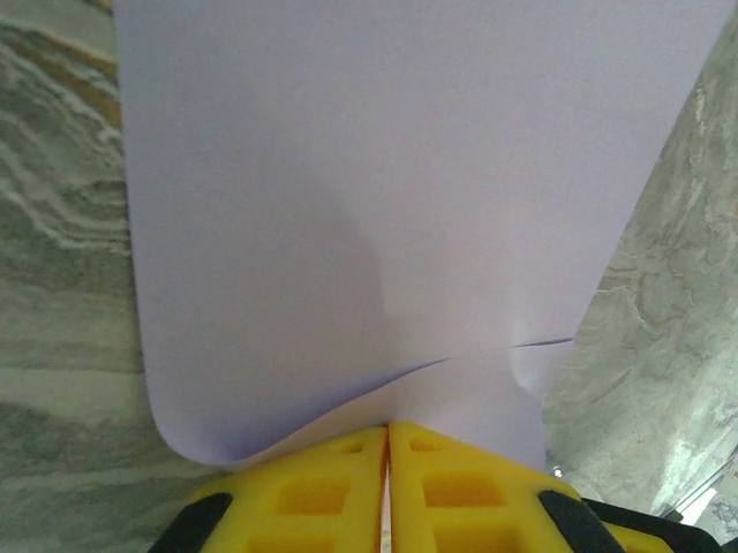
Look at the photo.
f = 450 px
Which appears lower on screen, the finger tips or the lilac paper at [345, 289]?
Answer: The finger tips.
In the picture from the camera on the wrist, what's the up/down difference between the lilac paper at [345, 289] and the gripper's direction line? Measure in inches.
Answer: 1.6 inches up.
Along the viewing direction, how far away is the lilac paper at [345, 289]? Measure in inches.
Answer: 2.7 inches.
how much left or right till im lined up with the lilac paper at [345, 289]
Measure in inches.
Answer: 0.2 inches left.
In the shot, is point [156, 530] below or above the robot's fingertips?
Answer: Below.
